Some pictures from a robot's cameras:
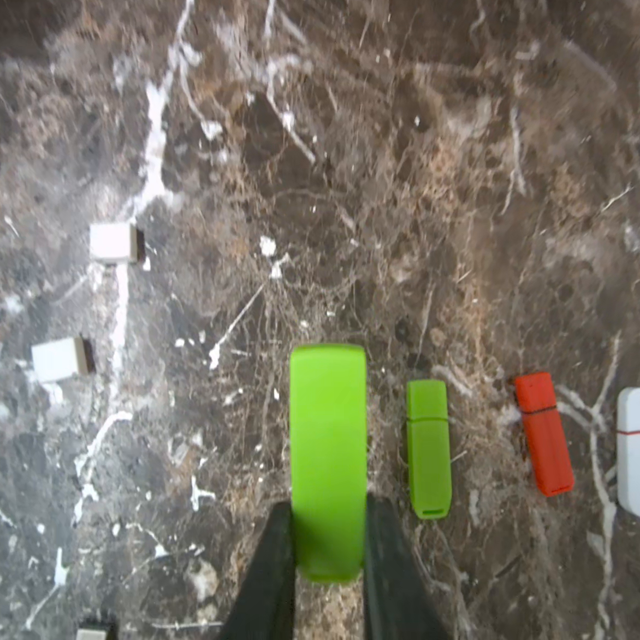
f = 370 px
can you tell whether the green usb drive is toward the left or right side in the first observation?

Right

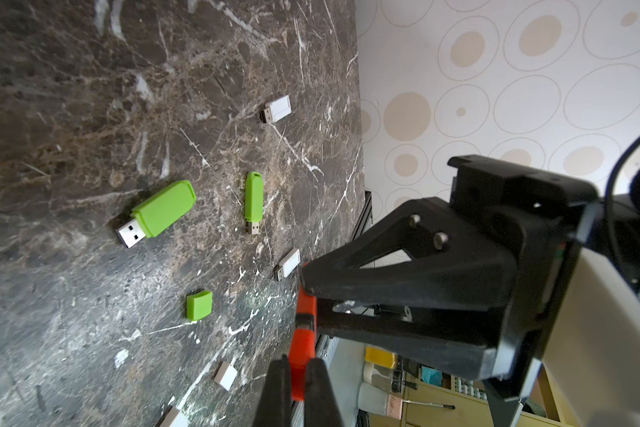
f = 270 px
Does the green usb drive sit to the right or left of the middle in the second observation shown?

Left

